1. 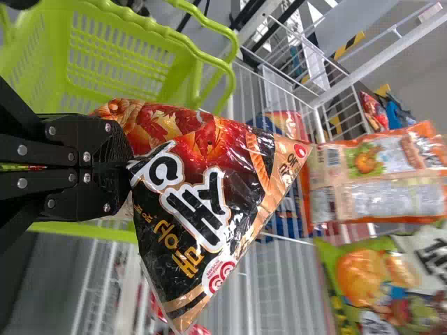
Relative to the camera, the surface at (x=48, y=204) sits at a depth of 11.1 centimetres.
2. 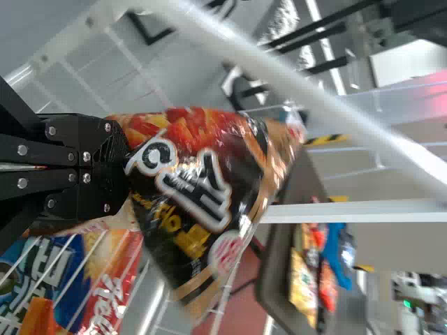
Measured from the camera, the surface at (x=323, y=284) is 116.0 centimetres away.
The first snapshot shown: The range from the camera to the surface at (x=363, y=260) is 37.1 centimetres.
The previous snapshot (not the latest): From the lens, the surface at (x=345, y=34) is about 224.3 centimetres away.
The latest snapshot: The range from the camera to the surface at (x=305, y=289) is 94.7 centimetres.
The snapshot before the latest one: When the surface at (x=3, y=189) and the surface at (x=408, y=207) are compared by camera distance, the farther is the surface at (x=408, y=207).
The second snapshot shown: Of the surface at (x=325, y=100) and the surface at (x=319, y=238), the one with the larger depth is the surface at (x=319, y=238).
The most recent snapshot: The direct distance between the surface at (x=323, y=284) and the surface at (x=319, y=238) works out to 20.4 centimetres.
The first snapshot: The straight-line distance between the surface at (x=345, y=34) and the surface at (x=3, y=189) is 262.7 centimetres.
